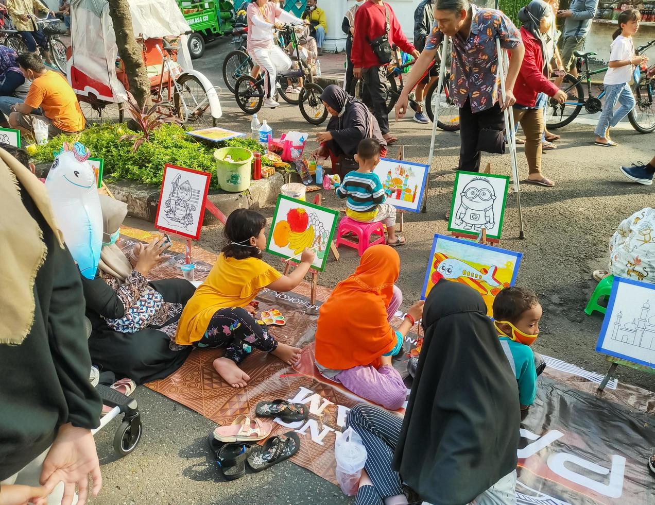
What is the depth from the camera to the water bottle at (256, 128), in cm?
712.1
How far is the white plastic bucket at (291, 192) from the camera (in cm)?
525.8
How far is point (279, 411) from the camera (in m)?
3.14
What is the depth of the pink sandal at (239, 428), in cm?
292.8
